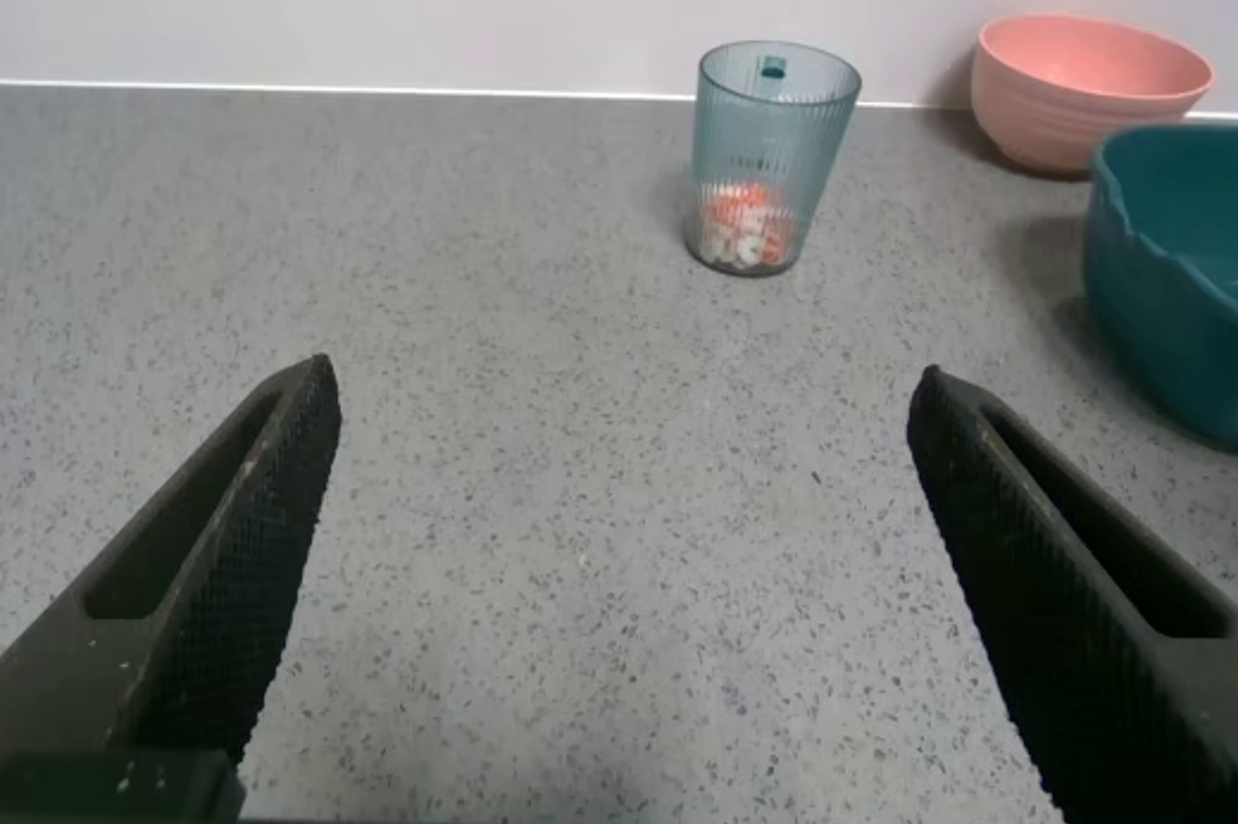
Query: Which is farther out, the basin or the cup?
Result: cup
